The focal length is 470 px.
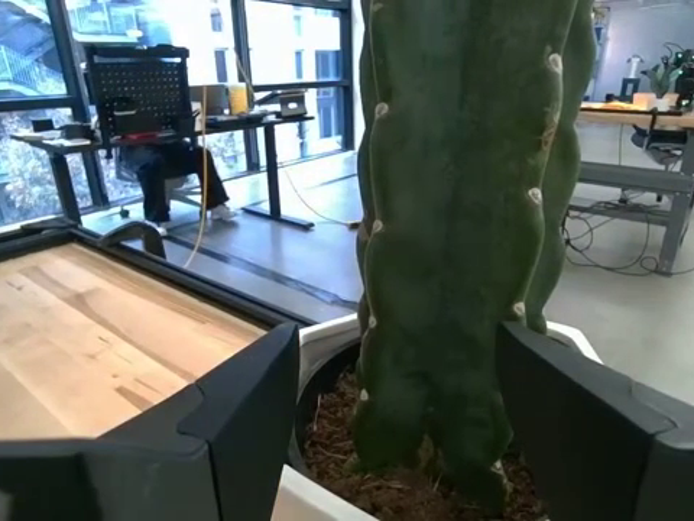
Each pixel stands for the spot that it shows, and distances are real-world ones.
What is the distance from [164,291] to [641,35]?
418.7 cm

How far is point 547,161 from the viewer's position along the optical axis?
0.126 metres

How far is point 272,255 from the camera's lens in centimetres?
298.9

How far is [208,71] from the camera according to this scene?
371.5 centimetres

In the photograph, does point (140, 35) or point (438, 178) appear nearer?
point (438, 178)

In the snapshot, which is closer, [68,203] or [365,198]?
[365,198]

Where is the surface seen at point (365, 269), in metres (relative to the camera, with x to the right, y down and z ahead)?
(0.006, 0.003, 0.147)

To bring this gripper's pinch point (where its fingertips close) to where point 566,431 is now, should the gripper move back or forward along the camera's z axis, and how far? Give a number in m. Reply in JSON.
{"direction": "back", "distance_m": 0.034}

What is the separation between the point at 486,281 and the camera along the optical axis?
137 millimetres

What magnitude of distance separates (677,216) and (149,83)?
2829 millimetres

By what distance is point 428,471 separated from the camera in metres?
0.163

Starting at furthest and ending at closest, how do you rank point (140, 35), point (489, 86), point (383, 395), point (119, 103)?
point (140, 35) → point (119, 103) → point (383, 395) → point (489, 86)

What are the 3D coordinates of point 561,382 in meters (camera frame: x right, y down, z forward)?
(0.035, 0.020, 0.076)

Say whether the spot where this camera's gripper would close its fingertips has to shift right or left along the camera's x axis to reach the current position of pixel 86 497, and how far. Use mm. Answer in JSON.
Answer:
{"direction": "left", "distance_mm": 33}

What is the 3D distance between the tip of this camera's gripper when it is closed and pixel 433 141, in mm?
55

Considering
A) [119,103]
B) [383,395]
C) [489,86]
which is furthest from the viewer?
[119,103]

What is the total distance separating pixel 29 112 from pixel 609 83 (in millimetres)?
4142

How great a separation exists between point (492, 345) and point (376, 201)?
0.057 meters

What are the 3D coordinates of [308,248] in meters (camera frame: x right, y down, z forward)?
(-0.251, -0.081, 3.116)

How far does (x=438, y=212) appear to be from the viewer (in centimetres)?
13.3

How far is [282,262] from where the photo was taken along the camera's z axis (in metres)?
2.890

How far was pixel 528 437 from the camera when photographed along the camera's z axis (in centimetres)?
8.8

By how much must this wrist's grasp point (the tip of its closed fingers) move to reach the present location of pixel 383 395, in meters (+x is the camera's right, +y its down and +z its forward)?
(0.000, 0.026, 0.047)

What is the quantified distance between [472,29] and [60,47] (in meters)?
3.806

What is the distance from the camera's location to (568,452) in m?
0.075

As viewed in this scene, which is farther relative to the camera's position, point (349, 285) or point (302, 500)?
point (349, 285)

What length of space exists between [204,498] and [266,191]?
13.046ft
